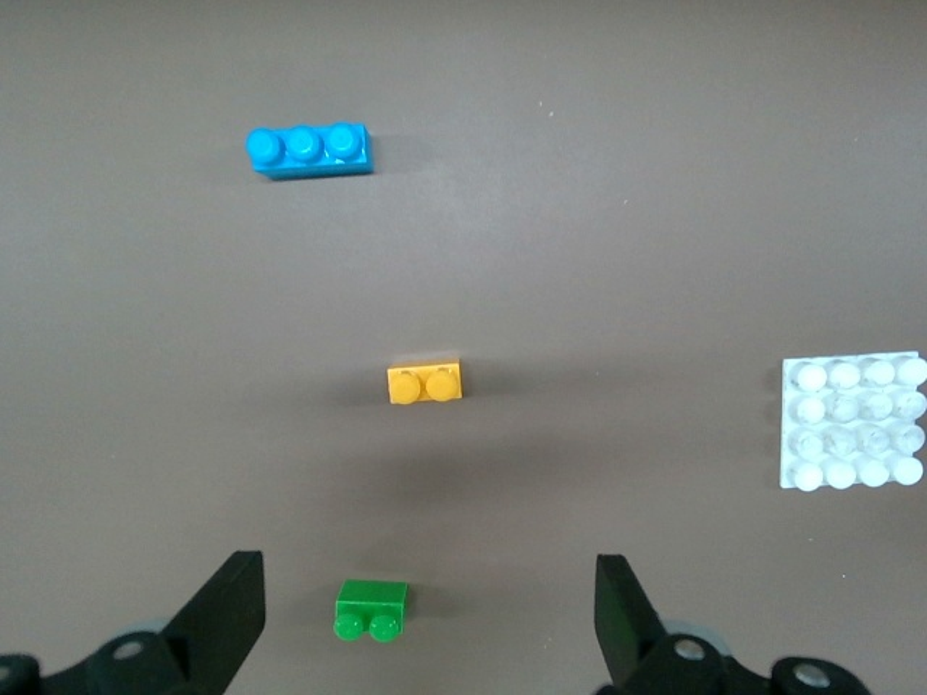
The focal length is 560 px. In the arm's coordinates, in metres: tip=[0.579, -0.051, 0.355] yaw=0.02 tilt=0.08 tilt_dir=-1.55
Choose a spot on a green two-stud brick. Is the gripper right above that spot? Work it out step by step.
Green two-stud brick: at (372, 607)
Where the gripper would land: (456, 364)
Gap right in the picture: about -0.082 m
Gap up in the picture: about -0.225 m
Picture right, in the arm's axes = (cos(yaw), sin(yaw)) = (cos(0.02), sin(0.02)) = (1.000, 0.020)
Picture up, in the arm's axes = (-sin(yaw), cos(yaw)) = (-0.020, 1.000)
Move = gap right * picture right + gap up * picture up = -0.082 * (1.000, 0.020) + (-0.225) * (-0.020, 1.000) = (-0.077, -0.227) m
Goal = tip + move = (0.579, -0.051) + (-0.077, -0.227) = (0.502, -0.278) m
Length of the move = sqrt((-0.077)^2 + (-0.227)^2) = 0.240 m
Lined up (within 0.02 m)? 0.240 >= 0.02, so no
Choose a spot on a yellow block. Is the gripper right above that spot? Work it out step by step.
Yellow block: at (425, 384)
Where the gripper would land: (456, 364)
Gap right in the picture: about -0.026 m
Gap up in the picture: about -0.017 m
Picture right, in the arm's axes = (cos(yaw), sin(yaw)) = (cos(0.02), sin(0.02)) = (1.000, 0.020)
Picture up, in the arm's axes = (-sin(yaw), cos(yaw)) = (-0.020, 1.000)
Move = gap right * picture right + gap up * picture up = -0.026 * (1.000, 0.020) + (-0.017) * (-0.020, 1.000) = (-0.026, -0.018) m
Goal = tip + move = (0.579, -0.051) + (-0.026, -0.018) = (0.553, -0.069) m
Length of the move = sqrt((-0.026)^2 + (-0.018)^2) = 0.032 m
Lined up (within 0.02 m)? 0.032 >= 0.02, so no
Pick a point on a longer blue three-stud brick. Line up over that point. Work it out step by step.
Longer blue three-stud brick: at (307, 149)
Where the gripper would land: (456, 364)
Gap right in the picture: about -0.112 m
Gap up in the picture: about 0.178 m
Picture right, in the arm's axes = (cos(yaw), sin(yaw)) = (cos(0.02), sin(0.02)) = (1.000, 0.020)
Picture up, in the arm's axes = (-sin(yaw), cos(yaw)) = (-0.020, 1.000)
Move = gap right * picture right + gap up * picture up = -0.112 * (1.000, 0.020) + 0.178 * (-0.020, 1.000) = (-0.116, 0.176) m
Goal = tip + move = (0.579, -0.051) + (-0.116, 0.176) = (0.463, 0.125) m
Length of the move = sqrt((-0.116)^2 + 0.176^2) = 0.211 m
Lined up to begin with (within 0.02 m)? 0.211 >= 0.02, so no
